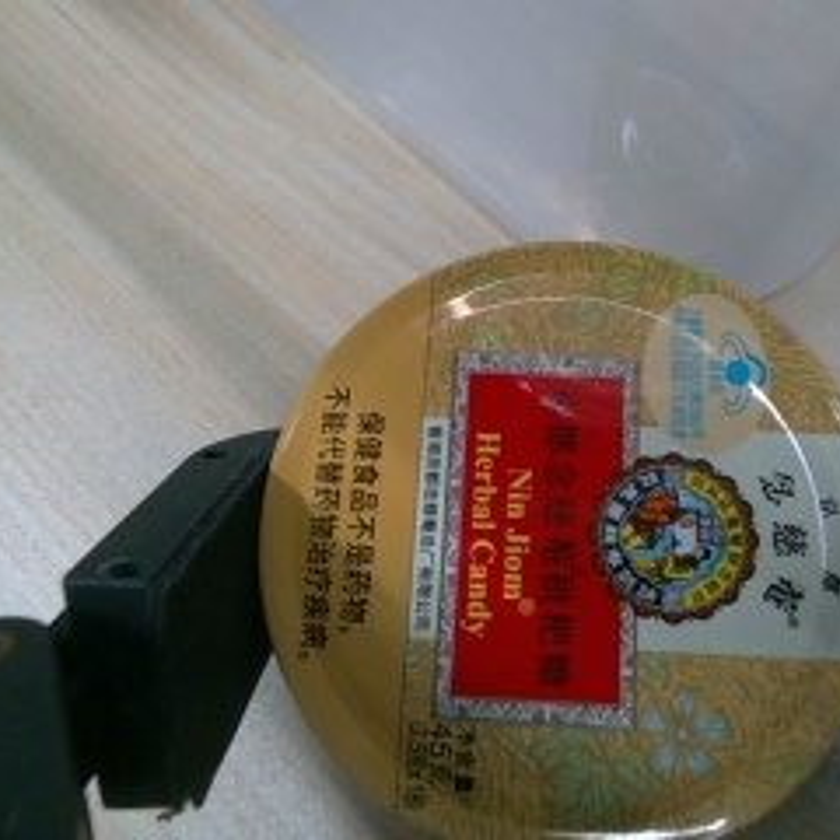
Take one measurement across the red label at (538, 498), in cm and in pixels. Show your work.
Actual size: about 3.1 cm
Edges: (536, 698), (540, 376)
Size in the image = sqrt((540 - 536)^2 + (698 - 376)^2) = 322 px
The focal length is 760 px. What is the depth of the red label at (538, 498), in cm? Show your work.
Depth = focal length * actual size / size in the image = 760 * 3.1 / 322 = 7.3 cm
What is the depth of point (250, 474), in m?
0.08
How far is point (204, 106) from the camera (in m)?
0.13
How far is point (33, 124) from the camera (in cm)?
12.7
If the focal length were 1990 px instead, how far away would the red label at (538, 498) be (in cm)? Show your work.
Depth = focal length * actual size / size in the image = 1990 * 3.1 / 322 = 19.2 cm
